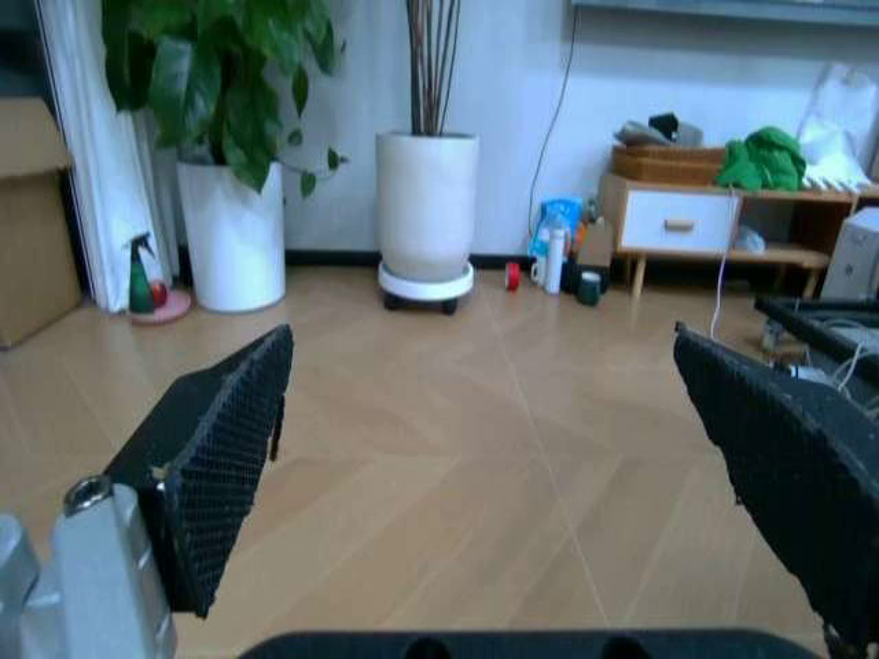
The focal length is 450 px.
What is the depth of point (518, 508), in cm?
96.4
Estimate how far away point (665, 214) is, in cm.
188.0
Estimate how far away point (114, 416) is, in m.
1.145
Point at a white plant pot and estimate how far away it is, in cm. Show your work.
Position in the image: (234, 220)
Edges: (187, 237), (281, 234)
Size in pixels = √((281 - 187)² + (237 - 234)²) = 94 px
Physical size ≈ 33.5 cm
Depth = focal length · physical size / size in pixels = 450 · 33.5 / 94 = 160.4 cm
